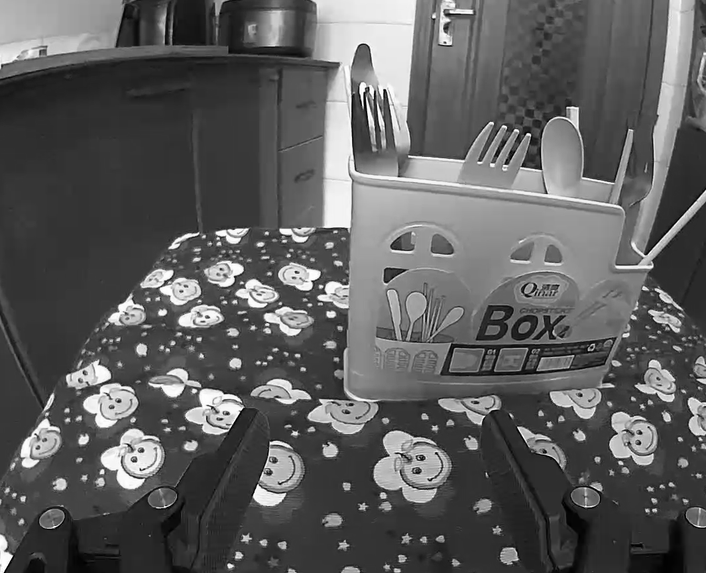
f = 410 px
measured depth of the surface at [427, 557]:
15 centimeters
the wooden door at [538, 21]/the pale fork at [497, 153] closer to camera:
the pale fork
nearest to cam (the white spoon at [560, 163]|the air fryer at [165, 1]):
the white spoon
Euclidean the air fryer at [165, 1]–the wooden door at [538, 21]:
109 centimeters
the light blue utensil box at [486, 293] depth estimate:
20 centimeters
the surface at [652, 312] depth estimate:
34 centimeters
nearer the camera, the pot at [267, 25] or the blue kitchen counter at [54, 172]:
the blue kitchen counter
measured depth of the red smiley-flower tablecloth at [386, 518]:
17 centimeters
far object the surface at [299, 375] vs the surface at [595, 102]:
the surface at [595, 102]
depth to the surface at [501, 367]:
23 centimeters
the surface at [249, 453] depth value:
10 centimeters
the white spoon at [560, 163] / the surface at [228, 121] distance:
75 centimeters
